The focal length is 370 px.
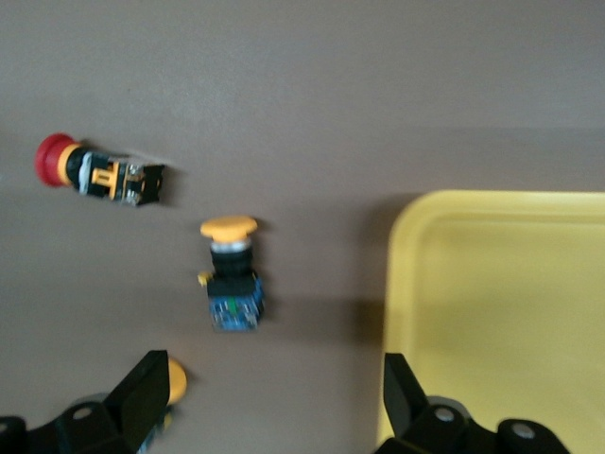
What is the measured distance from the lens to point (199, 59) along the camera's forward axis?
251mm

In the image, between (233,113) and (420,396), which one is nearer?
(420,396)

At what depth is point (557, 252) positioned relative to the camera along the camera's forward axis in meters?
0.252

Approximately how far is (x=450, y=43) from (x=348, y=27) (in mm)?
67

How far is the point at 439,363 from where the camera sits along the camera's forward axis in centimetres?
27.6

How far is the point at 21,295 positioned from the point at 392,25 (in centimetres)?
35.3

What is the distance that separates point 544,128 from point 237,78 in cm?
20.8

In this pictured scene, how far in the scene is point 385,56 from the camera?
0.240 metres

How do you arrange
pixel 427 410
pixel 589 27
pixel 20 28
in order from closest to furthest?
pixel 427 410
pixel 589 27
pixel 20 28

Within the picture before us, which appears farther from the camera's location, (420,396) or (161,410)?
(161,410)

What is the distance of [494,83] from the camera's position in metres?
0.237

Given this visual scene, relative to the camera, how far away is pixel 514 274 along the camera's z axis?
0.846 ft

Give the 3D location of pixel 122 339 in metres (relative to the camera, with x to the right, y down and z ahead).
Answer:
(-0.150, 0.091, 0.299)

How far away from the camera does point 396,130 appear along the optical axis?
0.248 meters

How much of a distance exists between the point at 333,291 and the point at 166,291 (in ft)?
0.427

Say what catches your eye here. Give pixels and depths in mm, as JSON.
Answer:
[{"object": "tray", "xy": [511, 313], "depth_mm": 264}]

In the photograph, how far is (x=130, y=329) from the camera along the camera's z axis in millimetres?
296

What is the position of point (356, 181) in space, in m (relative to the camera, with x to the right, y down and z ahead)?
(0.036, -0.033, 0.257)
